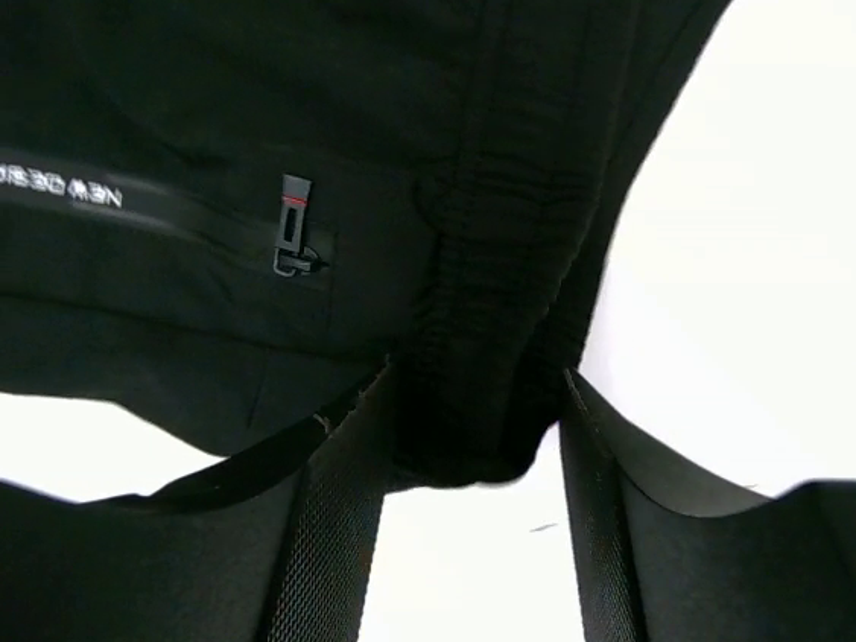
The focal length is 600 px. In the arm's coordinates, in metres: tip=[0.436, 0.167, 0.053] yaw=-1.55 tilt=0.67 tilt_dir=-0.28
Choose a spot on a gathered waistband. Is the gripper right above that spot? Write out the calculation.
Gathered waistband: at (487, 308)
Where the gripper would land: (468, 362)
Error right in the picture ≈ 0.006 m
Error up in the picture ≈ 0.015 m
Picture right, in the arm's axes = (cos(yaw), sin(yaw)) = (cos(-1.55), sin(-1.55)) = (0.021, -1.000)
Picture up, in the arm's axes = (-sin(yaw), cos(yaw)) = (1.000, 0.021)
Move = error right * picture right + error up * picture up = 0.006 * (0.021, -1.000) + 0.015 * (1.000, 0.021) = (0.015, -0.006) m
Target = tip + move = (0.436, 0.167) + (0.015, -0.006) = (0.451, 0.161) m
Length of the move = sqrt(0.015^2 + (-0.006)^2) = 0.016 m
Lined up (within 0.02 m)? 0.016 < 0.02, so yes
